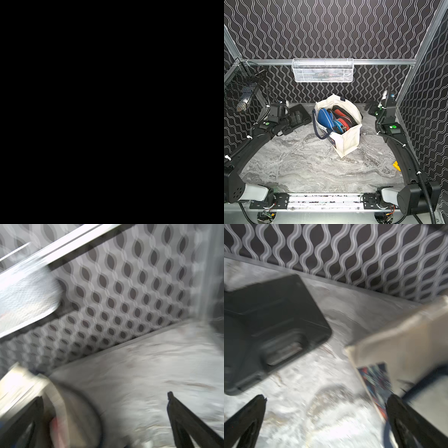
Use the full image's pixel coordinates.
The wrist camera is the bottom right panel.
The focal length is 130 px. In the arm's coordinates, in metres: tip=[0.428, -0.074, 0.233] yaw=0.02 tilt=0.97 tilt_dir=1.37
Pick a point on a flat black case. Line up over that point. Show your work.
Flat black case: pixel (258, 326)
Spot straight below the gripper: (297, 401)
Error right in the picture ≈ -0.096 m
Error up in the picture ≈ 0.127 m
Picture right, in the arm's axes = (cos(yaw), sin(yaw)) = (cos(0.02), sin(0.02)) = (1.000, 0.020)
Picture up, in the arm's axes = (-sin(yaw), cos(yaw)) = (-0.020, 1.000)
Move = error right · picture right + error up · picture up = -0.096 · (1.000, 0.020) + 0.127 · (-0.020, 1.000) = (-0.099, 0.125) m
New position = tip + move = (0.428, -0.074) + (-0.099, 0.125) = (0.329, 0.051) m
Distance to move = √((-0.099)² + 0.125²) = 0.159 m
Lined up to begin with (within 0.02 m)? 0.159 ≥ 0.02, so no
